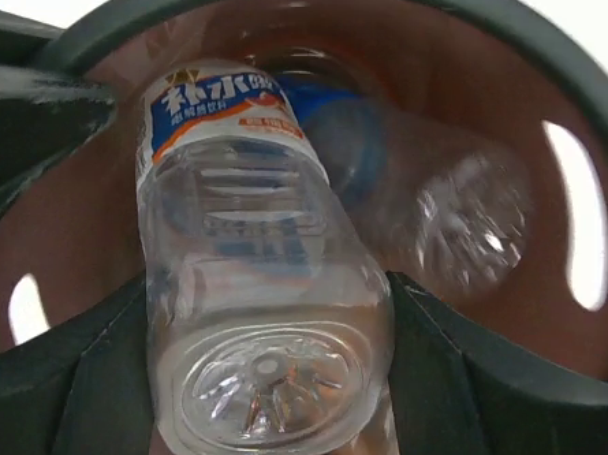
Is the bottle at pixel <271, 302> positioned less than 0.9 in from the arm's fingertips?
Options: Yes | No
No
